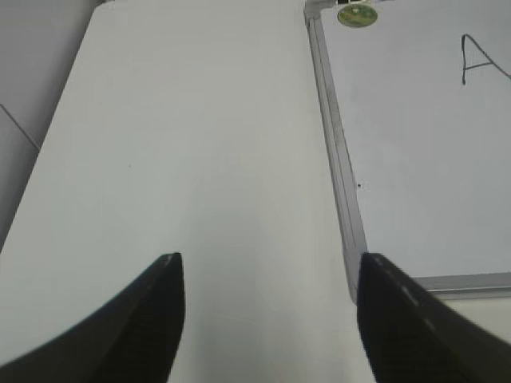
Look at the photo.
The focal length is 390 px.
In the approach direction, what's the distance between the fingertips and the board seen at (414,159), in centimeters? ~27.5 cm
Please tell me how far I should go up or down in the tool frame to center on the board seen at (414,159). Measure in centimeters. down 4.6 cm
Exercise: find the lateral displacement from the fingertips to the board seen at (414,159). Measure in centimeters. right 15.3 cm
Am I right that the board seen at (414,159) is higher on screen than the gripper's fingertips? yes
